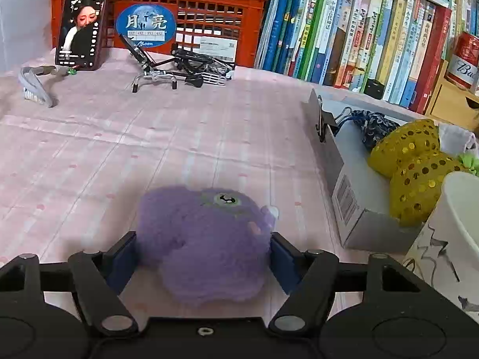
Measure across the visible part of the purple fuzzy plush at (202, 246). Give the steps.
Physical size ~ 6.2 cm
Edges: (137, 241), (268, 252)
Size in pixels = sqrt((268 - 137)**2 + (252 - 241)**2) = 131 px
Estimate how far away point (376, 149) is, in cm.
25.4
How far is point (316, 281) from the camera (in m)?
0.078
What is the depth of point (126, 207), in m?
0.190
